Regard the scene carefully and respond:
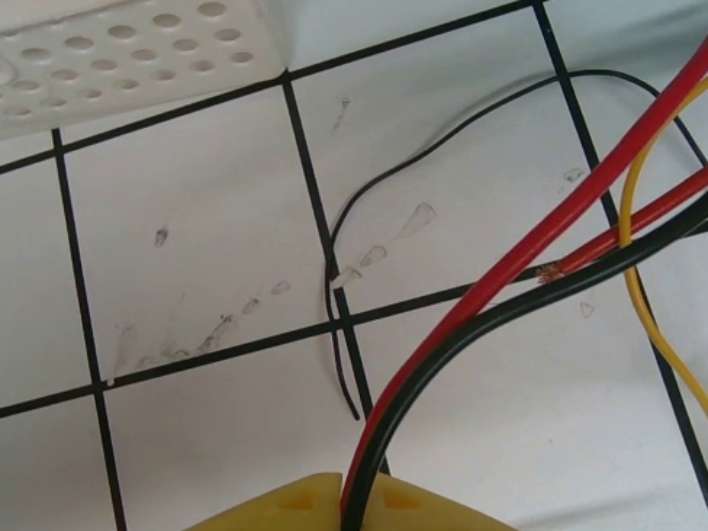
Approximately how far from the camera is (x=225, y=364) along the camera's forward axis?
0.210m

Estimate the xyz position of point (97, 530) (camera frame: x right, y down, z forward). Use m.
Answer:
(-0.095, 0.098, 0.204)

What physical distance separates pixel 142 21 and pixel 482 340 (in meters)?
0.150

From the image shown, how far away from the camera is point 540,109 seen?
21.4cm

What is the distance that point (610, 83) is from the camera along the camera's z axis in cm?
21.3

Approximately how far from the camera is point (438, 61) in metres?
0.223

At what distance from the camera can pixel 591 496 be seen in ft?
0.613

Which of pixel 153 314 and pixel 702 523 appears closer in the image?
pixel 702 523

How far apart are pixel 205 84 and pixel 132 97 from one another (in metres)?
0.029

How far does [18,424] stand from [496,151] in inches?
8.28

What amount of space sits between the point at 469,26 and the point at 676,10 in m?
0.074

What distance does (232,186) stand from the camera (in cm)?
22.3

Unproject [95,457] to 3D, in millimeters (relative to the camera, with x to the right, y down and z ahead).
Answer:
(-98, 73, 209)

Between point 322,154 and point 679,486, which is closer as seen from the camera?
point 679,486

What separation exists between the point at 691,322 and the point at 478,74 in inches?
4.54

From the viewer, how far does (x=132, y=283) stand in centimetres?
22.1

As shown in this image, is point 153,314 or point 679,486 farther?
point 153,314

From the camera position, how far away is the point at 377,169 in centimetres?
21.7

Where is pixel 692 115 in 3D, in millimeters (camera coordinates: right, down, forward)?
(119, -53, 207)

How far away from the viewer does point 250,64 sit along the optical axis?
213 millimetres

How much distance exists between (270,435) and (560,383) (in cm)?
10.3
